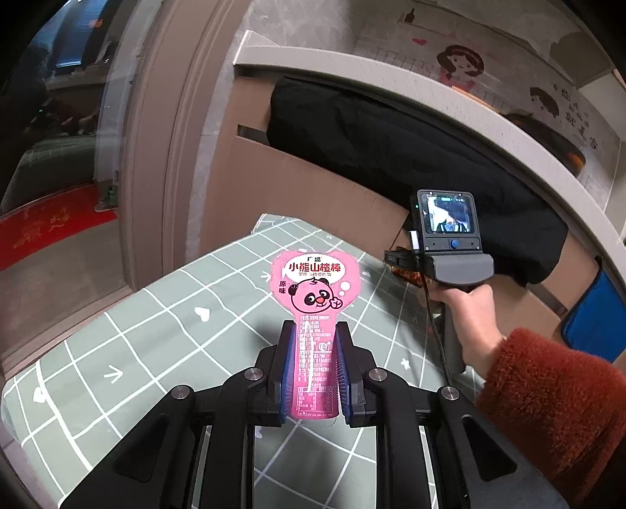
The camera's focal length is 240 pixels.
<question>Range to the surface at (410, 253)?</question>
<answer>It's about 260mm away.</answer>
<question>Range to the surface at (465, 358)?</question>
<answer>It's about 209mm away.</answer>
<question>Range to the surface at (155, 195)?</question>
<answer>It's about 479mm away.</answer>
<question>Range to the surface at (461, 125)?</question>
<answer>It's about 290mm away.</answer>
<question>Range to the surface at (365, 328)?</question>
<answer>It's about 264mm away.</answer>
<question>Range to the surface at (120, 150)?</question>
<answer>It's about 372mm away.</answer>
